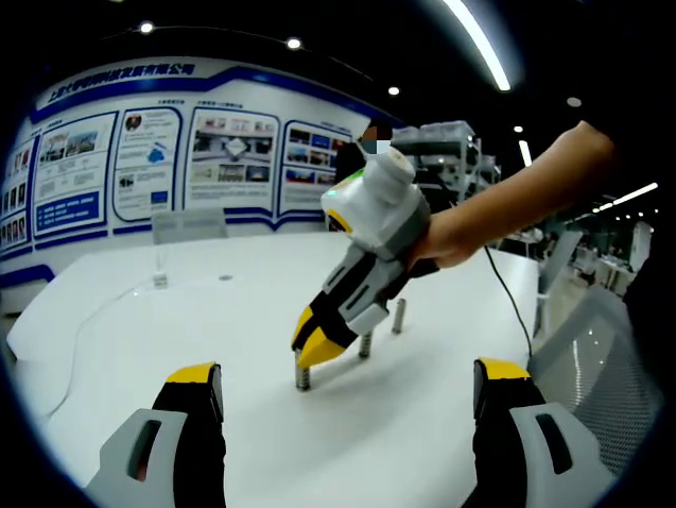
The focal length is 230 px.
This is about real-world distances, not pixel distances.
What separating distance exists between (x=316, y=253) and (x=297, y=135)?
1.991 metres

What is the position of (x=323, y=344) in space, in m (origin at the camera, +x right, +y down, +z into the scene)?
(-0.013, 0.077, 0.180)

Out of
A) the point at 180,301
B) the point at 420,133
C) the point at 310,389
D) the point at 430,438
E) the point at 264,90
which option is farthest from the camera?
the point at 420,133

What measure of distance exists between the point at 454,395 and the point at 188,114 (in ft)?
8.204

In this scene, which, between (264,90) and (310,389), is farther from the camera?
(264,90)

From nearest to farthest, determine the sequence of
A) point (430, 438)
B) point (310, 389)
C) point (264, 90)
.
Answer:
point (430, 438), point (310, 389), point (264, 90)

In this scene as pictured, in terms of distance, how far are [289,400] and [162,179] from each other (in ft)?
7.196

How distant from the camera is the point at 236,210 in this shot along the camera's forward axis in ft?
6.808

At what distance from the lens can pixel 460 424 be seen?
155 mm

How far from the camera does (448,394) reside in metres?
0.201

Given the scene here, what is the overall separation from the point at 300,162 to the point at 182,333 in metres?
2.416

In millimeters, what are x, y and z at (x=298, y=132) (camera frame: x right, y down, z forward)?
(-450, -1375, 2257)

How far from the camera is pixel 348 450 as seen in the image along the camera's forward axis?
14.0cm

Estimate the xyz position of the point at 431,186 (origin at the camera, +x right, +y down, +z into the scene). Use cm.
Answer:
(100.3, -73.4, 220.8)

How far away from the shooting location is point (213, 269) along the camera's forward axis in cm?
56.5

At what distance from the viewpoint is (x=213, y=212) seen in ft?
3.513

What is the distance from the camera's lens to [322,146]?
248.8cm

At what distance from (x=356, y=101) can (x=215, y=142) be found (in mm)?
1978

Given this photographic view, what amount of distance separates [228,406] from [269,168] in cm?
234.4

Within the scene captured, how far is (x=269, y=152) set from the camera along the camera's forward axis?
2.123m

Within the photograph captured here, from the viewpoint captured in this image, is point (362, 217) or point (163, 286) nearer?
point (362, 217)

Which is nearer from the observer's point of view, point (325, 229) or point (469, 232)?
point (469, 232)

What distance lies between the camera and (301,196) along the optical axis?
8.213ft
